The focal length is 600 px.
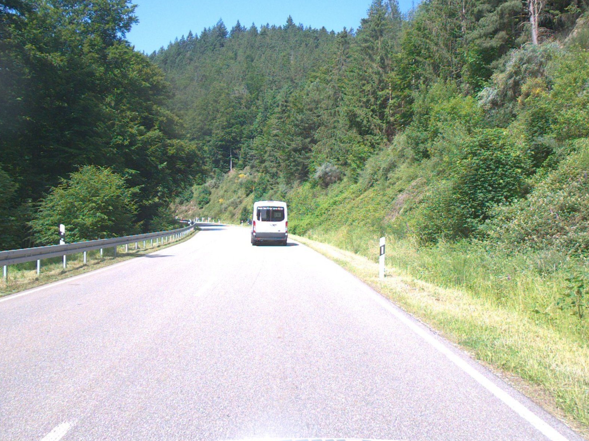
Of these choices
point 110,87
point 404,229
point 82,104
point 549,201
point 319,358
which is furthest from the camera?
point 110,87

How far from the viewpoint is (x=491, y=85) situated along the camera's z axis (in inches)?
1605

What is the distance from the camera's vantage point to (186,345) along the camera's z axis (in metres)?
7.32

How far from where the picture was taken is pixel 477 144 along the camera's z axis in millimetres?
21132

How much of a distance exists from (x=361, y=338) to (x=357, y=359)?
1198 millimetres

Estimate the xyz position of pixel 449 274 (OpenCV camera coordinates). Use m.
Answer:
(4.08, 1.36, 15.88)

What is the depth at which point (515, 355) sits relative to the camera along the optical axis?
22.1 feet

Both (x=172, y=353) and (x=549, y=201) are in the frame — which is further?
(x=549, y=201)

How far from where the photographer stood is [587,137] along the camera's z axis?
17.5 meters

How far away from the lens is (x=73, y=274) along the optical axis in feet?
54.0

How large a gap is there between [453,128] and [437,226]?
13.4 meters

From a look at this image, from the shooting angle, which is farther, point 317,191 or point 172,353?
point 317,191

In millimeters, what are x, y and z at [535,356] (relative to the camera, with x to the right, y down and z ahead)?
(2557, 1376, 6395)

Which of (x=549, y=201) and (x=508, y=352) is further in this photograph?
(x=549, y=201)

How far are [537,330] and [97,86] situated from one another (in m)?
62.5

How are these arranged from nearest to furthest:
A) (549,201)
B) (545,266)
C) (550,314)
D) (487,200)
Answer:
1. (550,314)
2. (545,266)
3. (549,201)
4. (487,200)

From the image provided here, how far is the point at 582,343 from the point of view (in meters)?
7.92

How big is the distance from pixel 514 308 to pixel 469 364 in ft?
15.3

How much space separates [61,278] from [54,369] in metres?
9.66

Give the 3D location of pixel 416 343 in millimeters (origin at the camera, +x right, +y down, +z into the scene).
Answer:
(1528, 1473, 7531)

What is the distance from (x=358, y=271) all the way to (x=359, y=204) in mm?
31547

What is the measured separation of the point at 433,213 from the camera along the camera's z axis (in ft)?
75.2

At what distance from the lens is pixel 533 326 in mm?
9003
